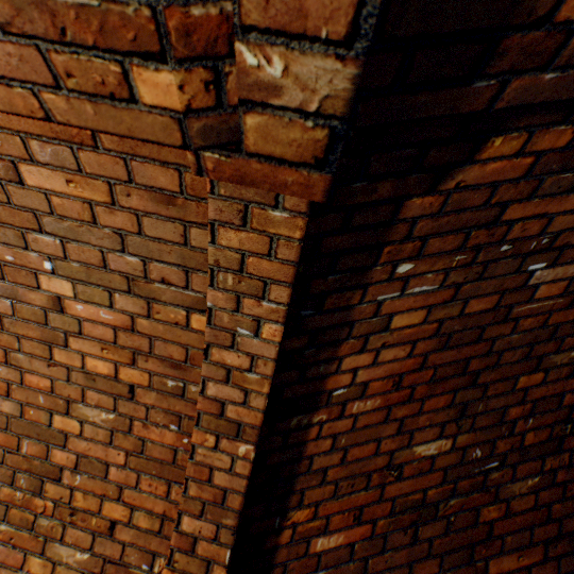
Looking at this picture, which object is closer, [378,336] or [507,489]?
[378,336]

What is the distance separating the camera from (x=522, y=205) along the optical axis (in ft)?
4.16

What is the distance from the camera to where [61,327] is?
140cm

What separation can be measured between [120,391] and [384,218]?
1.32 m

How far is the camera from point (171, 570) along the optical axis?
1.52 meters

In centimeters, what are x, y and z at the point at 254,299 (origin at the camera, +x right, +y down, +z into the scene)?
(-11, 4, 109)

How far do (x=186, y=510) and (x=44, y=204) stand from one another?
1.36 m

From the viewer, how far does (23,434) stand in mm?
1629

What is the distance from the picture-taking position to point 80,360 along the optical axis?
4.81 ft

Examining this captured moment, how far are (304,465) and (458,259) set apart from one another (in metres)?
1.19

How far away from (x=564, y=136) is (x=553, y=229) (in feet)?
1.44

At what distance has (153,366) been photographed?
4.65 feet

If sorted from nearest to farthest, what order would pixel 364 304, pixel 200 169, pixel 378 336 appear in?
pixel 200 169
pixel 364 304
pixel 378 336

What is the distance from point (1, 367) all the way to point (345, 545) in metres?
1.89

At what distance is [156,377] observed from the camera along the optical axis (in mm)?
1445

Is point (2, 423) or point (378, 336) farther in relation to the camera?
point (2, 423)

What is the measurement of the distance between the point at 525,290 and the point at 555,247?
22cm

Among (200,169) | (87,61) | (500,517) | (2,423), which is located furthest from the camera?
(500,517)

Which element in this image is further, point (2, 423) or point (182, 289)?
point (2, 423)

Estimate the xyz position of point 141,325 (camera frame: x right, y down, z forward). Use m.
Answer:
(-0.58, 0.15, 1.32)

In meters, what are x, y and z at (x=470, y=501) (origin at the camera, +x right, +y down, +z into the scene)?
(0.96, 1.13, 1.92)

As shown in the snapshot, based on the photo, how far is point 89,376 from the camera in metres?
1.49

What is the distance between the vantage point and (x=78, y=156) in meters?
0.90
